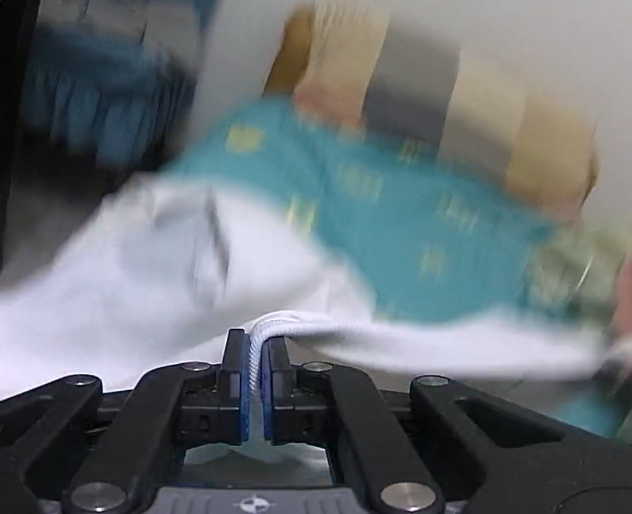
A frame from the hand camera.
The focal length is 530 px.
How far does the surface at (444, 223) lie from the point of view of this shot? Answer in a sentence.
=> The distance from the camera to the surface at (444, 223) is 78.5 cm.
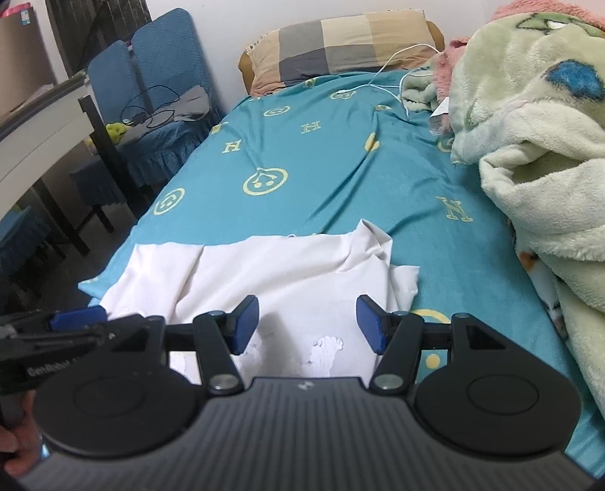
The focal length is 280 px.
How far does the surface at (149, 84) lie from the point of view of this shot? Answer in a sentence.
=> The distance from the camera to the surface at (149, 84) is 111.0 cm.
